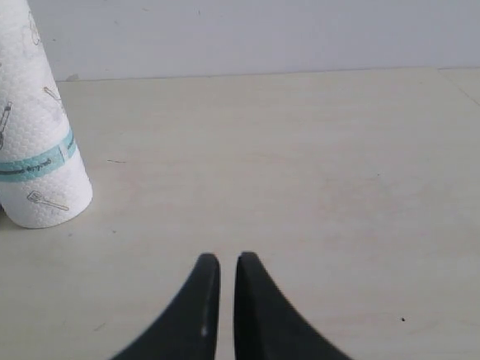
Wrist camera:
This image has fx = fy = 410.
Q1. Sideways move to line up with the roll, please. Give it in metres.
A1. 0.166 meters to the left

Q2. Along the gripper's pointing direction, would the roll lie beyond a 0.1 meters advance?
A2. yes

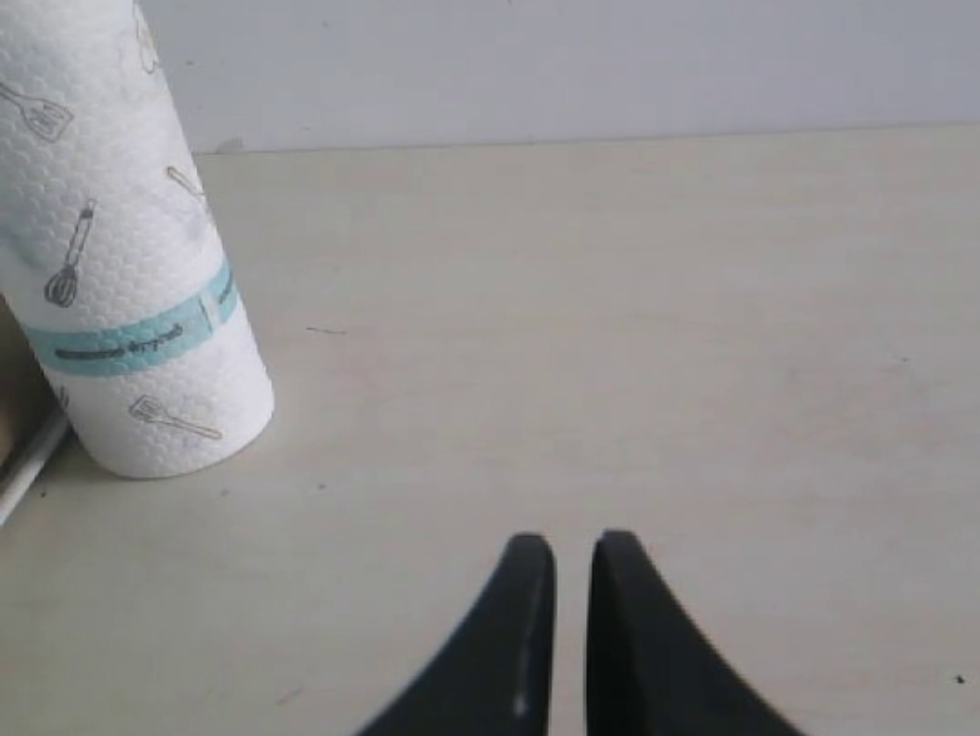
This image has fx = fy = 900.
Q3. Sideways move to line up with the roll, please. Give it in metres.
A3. 0.166 meters to the left

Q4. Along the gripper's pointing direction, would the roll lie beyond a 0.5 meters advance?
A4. no

